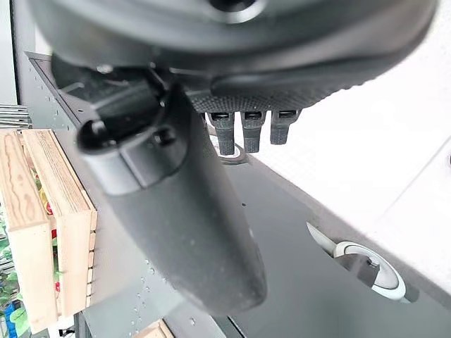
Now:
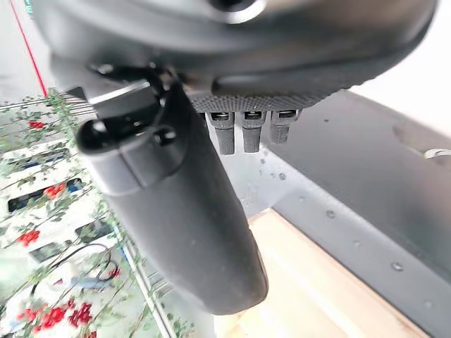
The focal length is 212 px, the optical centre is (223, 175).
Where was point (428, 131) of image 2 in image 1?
[340, 229]
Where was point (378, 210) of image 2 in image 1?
out of view
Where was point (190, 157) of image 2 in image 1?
on the gripper
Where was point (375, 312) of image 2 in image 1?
out of view
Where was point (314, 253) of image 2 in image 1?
out of view
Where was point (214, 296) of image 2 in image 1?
on the gripper
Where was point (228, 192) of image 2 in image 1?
on the gripper
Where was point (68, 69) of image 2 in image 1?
on the gripper
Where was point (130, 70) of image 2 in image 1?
on the gripper
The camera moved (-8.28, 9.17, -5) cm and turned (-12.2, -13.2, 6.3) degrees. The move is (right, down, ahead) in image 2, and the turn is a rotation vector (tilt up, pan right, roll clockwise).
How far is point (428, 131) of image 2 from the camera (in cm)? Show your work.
Match in image 1: (340, 229)
Lens distortion: small
Without the rotation = (340, 229) rotated by (12.2, 13.2, -6.3) degrees = (414, 170)
Parallax in y = 170 − 131 = 39 px
Pixels from centre = 170 − 175 = -5 px
Depth = (focal length × move down − pixels from centre × move ahead) / parallax = (212 × 9.17 − (-5) × (-5)) / 39 = (1944.04 − 25) / 39 = 1919.04 / 39 = 49.2 cm
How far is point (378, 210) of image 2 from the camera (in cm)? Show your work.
Match in image 1: out of view, so can't triangulate
Estimated depth ≈ 30.4 cm
